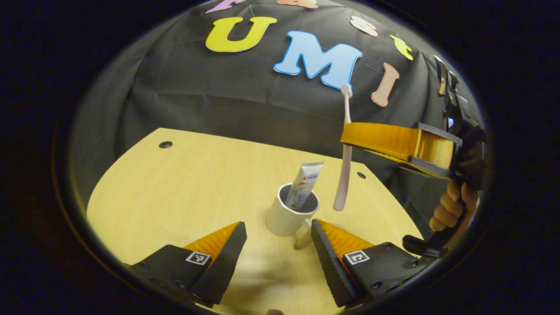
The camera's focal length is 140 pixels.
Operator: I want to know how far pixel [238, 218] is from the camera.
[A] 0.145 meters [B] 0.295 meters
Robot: [B] 0.295 meters
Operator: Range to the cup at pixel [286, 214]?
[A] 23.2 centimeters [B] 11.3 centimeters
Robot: [A] 23.2 centimeters
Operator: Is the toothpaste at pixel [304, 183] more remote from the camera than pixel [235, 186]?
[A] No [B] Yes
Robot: [A] No
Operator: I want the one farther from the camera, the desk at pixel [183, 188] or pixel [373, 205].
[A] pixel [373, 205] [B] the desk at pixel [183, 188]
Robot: [A] pixel [373, 205]
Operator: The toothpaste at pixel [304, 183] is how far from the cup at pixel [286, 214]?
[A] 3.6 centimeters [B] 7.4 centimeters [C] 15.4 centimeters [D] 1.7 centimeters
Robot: [B] 7.4 centimeters
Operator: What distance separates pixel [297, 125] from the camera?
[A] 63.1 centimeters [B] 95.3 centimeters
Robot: [A] 63.1 centimeters
